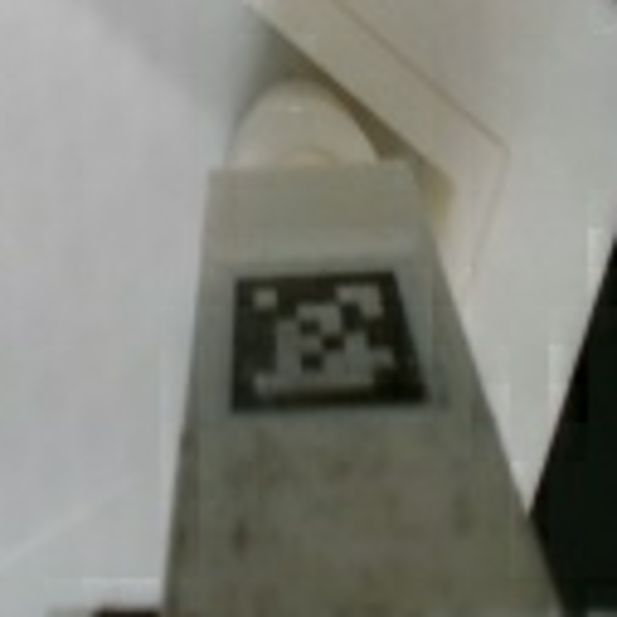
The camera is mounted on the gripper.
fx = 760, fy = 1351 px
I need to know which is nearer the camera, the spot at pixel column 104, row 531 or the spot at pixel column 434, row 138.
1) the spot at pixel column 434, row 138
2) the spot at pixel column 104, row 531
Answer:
1
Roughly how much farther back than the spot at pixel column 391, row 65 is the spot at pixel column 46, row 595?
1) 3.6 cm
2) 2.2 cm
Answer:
1
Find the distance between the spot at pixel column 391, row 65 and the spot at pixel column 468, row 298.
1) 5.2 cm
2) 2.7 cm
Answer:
2
